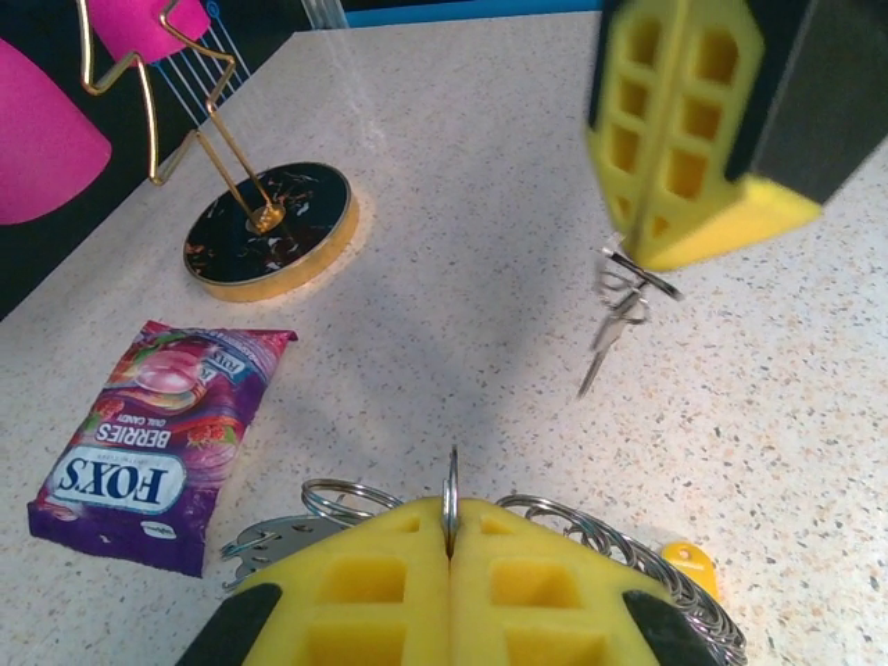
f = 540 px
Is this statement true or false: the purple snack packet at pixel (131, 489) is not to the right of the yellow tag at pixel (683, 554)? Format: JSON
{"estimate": "true"}
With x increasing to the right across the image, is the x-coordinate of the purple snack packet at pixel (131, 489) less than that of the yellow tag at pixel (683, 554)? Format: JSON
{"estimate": "yes"}
